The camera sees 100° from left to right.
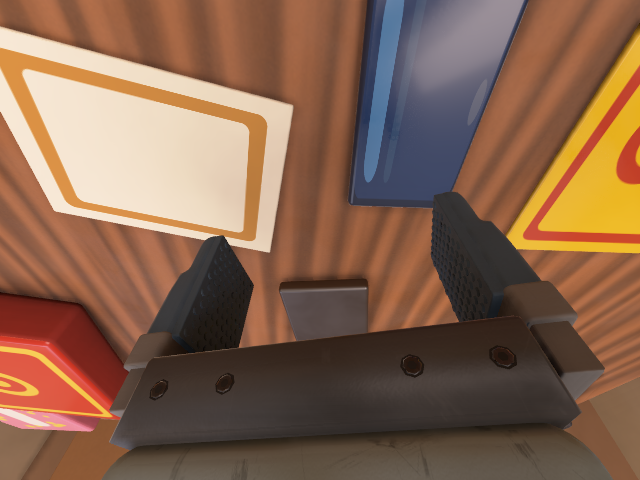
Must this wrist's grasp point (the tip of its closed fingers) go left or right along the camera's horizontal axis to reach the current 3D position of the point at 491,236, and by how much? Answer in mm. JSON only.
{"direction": "right", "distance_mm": 50}

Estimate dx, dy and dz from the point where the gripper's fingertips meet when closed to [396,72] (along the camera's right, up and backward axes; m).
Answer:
(0.035, 0.091, -0.010)

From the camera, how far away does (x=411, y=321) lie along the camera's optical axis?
12.62 inches

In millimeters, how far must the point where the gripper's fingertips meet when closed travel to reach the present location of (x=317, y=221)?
94

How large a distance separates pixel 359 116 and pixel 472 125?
2.62 inches

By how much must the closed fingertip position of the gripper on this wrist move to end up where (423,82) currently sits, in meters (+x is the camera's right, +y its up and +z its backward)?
(0.050, 0.087, -0.013)

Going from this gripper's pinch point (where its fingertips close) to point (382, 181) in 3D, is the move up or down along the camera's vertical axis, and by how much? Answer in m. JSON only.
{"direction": "up", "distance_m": 0.043}

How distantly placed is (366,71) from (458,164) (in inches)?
3.28

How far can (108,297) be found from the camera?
0.31 meters

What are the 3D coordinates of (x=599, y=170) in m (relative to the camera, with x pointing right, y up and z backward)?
(0.186, 0.046, -0.179)

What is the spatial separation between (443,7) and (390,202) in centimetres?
10.8

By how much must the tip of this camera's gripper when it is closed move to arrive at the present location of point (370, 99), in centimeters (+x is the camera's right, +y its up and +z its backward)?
(2.3, 8.2, -2.0)

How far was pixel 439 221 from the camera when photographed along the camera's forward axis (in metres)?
0.11

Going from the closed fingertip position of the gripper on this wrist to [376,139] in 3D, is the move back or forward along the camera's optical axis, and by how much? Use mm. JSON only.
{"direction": "forward", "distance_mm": 35}

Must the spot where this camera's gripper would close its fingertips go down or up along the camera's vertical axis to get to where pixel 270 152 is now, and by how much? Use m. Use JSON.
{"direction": "up", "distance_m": 0.062}

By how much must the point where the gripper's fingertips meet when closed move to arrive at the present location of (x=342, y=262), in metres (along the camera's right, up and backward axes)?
(0.016, -0.018, -0.124)

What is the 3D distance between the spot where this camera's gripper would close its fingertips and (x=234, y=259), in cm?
4.8

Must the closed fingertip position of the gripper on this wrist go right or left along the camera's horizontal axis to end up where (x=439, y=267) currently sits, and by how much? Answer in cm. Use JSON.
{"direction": "right", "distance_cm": 4.9}

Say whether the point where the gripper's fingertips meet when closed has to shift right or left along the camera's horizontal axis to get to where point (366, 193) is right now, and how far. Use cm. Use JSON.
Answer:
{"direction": "right", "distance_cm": 2.8}

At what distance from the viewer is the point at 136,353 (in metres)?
0.08
